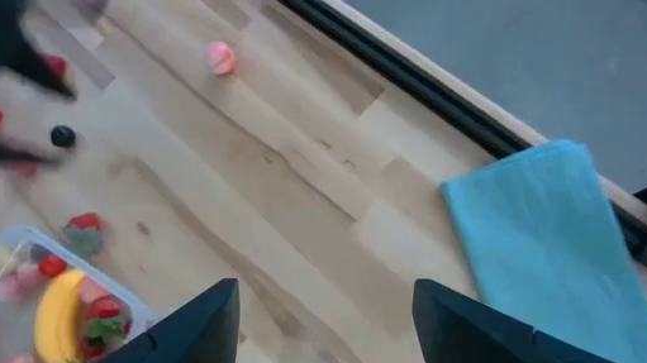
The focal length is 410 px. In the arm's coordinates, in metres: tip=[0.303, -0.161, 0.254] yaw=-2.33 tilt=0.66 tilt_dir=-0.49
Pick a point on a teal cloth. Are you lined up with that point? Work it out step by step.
Teal cloth: at (555, 272)
Where the gripper would land if lowered vertically: (371, 327)
Gap right in the image ~ 0.152 m
Gap up in the image ~ 0.043 m
Image right, in the arm's axes = (cos(yaw), sin(yaw)) = (cos(-2.33), sin(-2.33)) = (-0.688, -0.725)
Image up, in the arm's axes = (-sin(yaw), cos(yaw)) = (0.725, -0.688)
Move = gap right * image right + gap up * image up = 0.152 * (-0.688, -0.725) + 0.043 * (0.725, -0.688) = (-0.073, -0.140) m
Goal = tip + move = (0.303, -0.161) + (-0.073, -0.140) = (0.230, -0.301) m
Distance to move = sqrt((-0.073)**2 + (-0.140)**2) = 0.158 m
Lined up (within 0.02 m)? 0.158 >= 0.02, so no
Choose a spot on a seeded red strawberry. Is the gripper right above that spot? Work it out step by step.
Seeded red strawberry: at (48, 266)
Where the gripper would land if lowered vertically: (371, 327)
Gap right in the image ~ -0.313 m
Gap up in the image ~ 0.059 m
Image right, in the arm's axes = (cos(yaw), sin(yaw)) = (cos(-2.33), sin(-2.33)) = (-0.688, -0.725)
Image up, in the arm's axes = (-sin(yaw), cos(yaw)) = (0.725, -0.688)
Move = gap right * image right + gap up * image up = -0.313 * (-0.688, -0.725) + 0.059 * (0.725, -0.688) = (0.258, 0.186) m
Goal = tip + move = (0.303, -0.161) + (0.258, 0.186) = (0.561, 0.025) m
Distance to move = sqrt(0.258**2 + 0.186**2) = 0.318 m
Lined up (within 0.02 m)? 0.318 >= 0.02, so no
